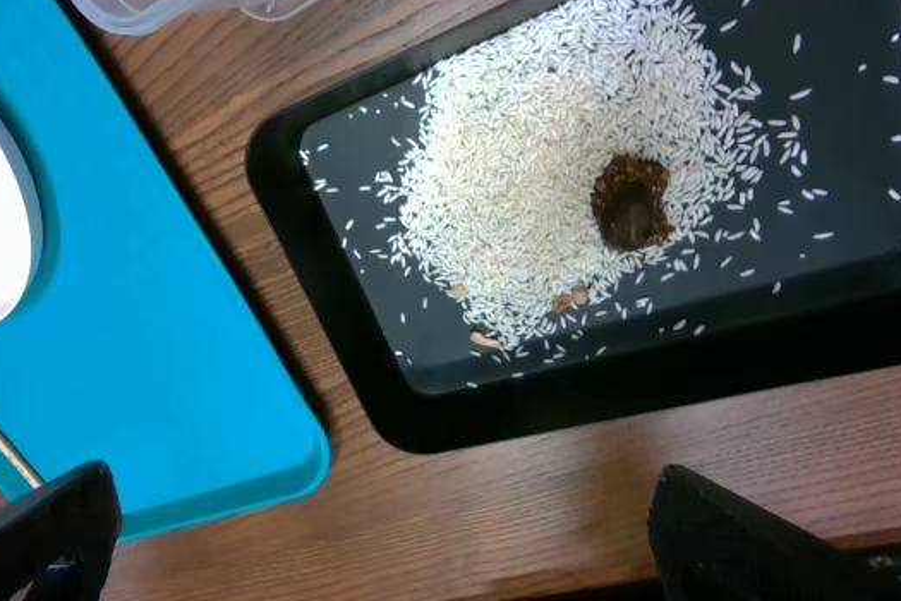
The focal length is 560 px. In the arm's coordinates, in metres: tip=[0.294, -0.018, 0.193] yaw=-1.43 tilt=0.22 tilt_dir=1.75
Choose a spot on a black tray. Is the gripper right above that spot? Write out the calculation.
Black tray: pixel (838, 327)
Where the gripper would land: (473, 193)
Offset right in the image ≈ 0.170 m
Offset up in the image ≈ -0.049 m
Image right, in the arm's axes = (cos(yaw), sin(yaw)) = (cos(-1.43), sin(-1.43)) = (0.140, -0.990)
Image up, in the arm's axes = (-sin(yaw), cos(yaw)) = (0.990, 0.140)
Move = offset right * image right + offset up * image up = 0.170 * (0.140, -0.990) + (-0.049) * (0.990, 0.140) = (-0.025, -0.175) m
Target = tip + move = (0.294, -0.018) + (-0.025, -0.175) = (0.269, -0.193) m
Length of the move = sqrt((-0.025)^2 + (-0.175)^2) = 0.177 m
Lined up (within 0.02 m)? 0.177 >= 0.02, so no
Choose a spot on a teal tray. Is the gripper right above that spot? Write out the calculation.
Teal tray: pixel (129, 375)
Where the gripper would land: (473, 193)
Offset right in the image ≈ -0.223 m
Offset up in the image ≈ -0.143 m
Image right, in the arm's axes = (cos(yaw), sin(yaw)) = (cos(-1.43), sin(-1.43)) = (0.140, -0.990)
Image up, in the arm's axes = (-sin(yaw), cos(yaw)) = (0.990, 0.140)
Move = offset right * image right + offset up * image up = -0.223 * (0.140, -0.990) + (-0.143) * (0.990, 0.140) = (-0.173, 0.201) m
Target = tip + move = (0.294, -0.018) + (-0.173, 0.201) = (0.121, 0.183) m
Length of the move = sqrt((-0.173)^2 + 0.201^2) = 0.265 m
Lined up (within 0.02 m)? 0.265 >= 0.02, so no
